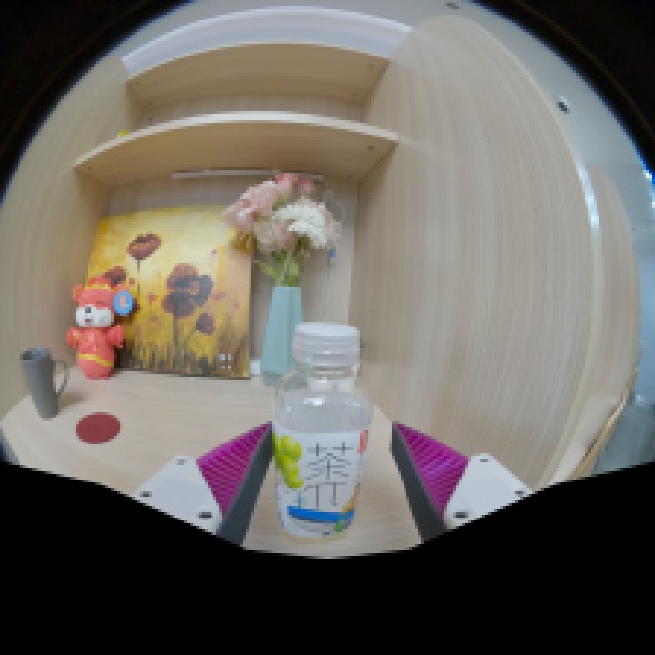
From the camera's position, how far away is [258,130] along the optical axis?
0.349m

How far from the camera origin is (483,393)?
7.82 inches

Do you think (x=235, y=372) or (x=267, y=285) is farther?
(x=267, y=285)

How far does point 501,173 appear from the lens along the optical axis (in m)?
0.160

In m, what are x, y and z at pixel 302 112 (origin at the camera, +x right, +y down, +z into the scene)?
(-0.073, -0.614, 0.533)

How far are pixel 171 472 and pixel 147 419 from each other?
312 millimetres

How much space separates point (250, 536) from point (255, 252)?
1.784 ft

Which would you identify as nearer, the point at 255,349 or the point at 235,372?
the point at 235,372

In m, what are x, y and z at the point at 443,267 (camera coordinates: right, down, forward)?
(0.134, -0.069, 0.273)

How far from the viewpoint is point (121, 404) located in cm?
31.3

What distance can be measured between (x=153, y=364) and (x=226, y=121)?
0.517m

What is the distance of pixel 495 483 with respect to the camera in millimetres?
69

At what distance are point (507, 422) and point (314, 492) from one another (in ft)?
0.536

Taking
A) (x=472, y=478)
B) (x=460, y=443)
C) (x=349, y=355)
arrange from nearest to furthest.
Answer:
(x=472, y=478), (x=349, y=355), (x=460, y=443)

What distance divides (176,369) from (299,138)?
1.767 ft

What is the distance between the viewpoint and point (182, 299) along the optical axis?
49.2 cm

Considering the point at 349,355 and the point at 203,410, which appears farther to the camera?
the point at 203,410

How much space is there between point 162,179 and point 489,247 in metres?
0.757

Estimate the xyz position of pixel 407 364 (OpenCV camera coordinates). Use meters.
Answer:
(0.114, 0.053, 0.351)

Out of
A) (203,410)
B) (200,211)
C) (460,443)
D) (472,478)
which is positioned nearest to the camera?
(472,478)

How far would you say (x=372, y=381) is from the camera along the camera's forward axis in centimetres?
48.1

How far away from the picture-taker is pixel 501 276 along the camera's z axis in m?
0.183

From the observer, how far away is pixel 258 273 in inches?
23.10
